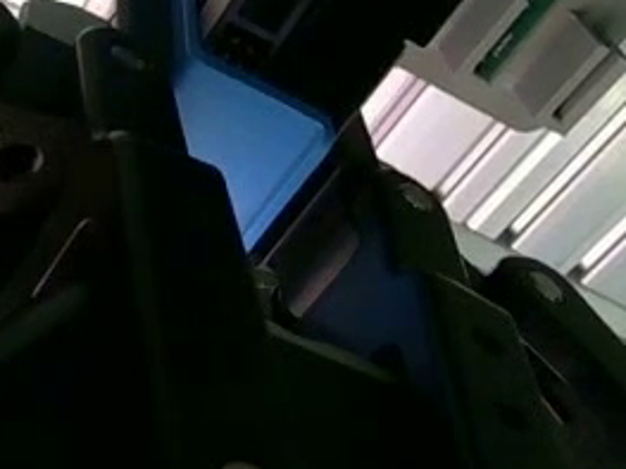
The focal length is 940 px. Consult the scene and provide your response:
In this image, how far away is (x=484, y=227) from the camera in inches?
16.41

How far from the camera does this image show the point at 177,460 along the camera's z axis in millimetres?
69

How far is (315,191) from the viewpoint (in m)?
0.14

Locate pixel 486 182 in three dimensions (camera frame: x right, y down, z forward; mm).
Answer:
(69, -22, 401)

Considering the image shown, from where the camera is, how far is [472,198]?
0.41 metres

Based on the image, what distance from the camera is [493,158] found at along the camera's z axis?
1.293ft

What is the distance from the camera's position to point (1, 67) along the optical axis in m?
0.11

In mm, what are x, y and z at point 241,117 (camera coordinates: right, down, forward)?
(-10, -16, 133)

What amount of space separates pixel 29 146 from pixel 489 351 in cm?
5.6

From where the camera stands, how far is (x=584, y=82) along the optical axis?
0.34m

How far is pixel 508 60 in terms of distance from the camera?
327 mm

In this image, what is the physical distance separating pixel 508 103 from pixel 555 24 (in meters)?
0.04

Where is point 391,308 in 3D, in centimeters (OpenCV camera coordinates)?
(0.8, 0.8, 11.0)

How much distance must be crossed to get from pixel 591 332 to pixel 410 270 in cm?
2.7

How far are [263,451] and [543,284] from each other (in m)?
0.07

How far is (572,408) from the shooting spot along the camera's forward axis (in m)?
0.12
